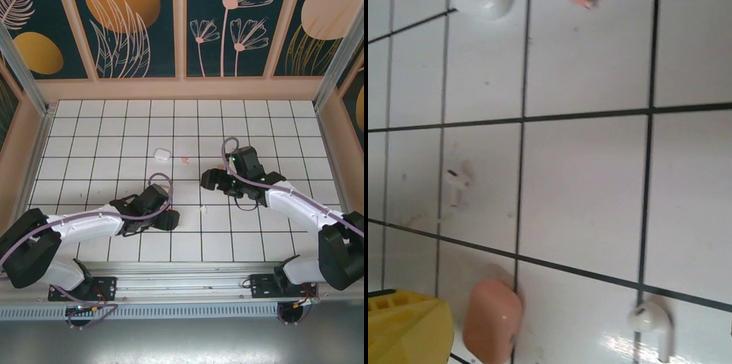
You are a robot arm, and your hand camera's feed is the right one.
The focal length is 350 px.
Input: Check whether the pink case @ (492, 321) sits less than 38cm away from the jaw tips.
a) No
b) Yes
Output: b
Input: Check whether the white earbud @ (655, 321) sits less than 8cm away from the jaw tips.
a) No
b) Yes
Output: a
